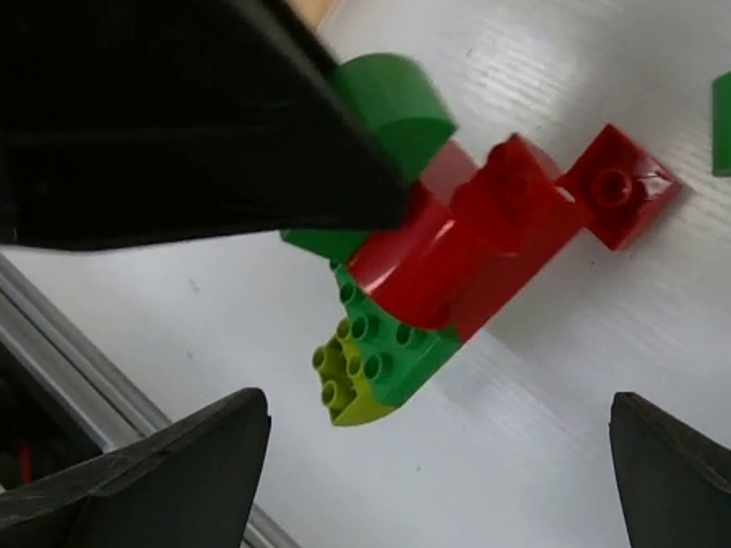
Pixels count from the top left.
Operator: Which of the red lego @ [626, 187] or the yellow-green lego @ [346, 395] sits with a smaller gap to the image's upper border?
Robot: the red lego
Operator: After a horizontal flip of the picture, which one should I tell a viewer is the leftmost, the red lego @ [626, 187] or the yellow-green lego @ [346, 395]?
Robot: the red lego
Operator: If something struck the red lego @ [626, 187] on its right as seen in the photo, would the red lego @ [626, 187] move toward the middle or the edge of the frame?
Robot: the middle
